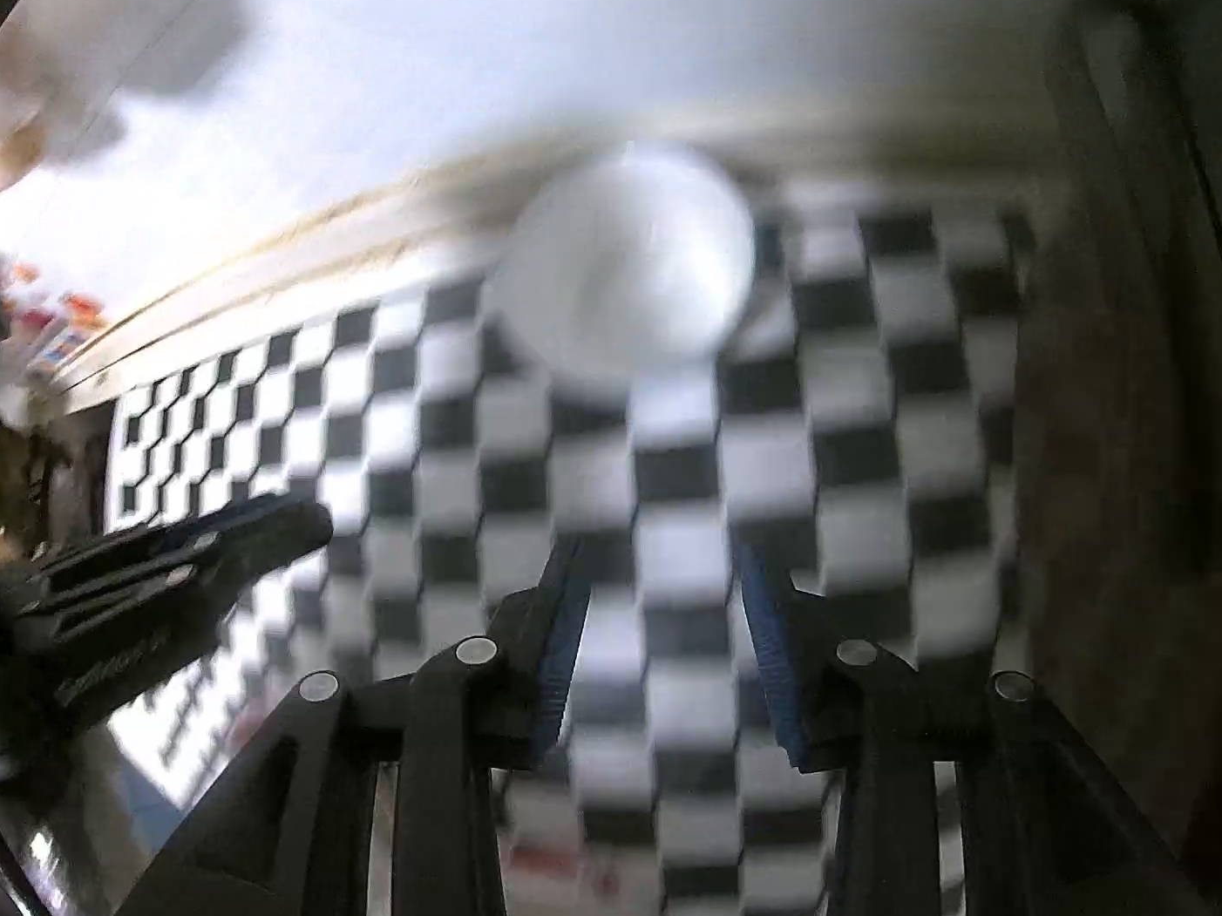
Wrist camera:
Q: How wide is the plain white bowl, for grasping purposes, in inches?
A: It's about 4.6 inches across.
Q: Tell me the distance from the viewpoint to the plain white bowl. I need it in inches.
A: Looks like 9.0 inches.
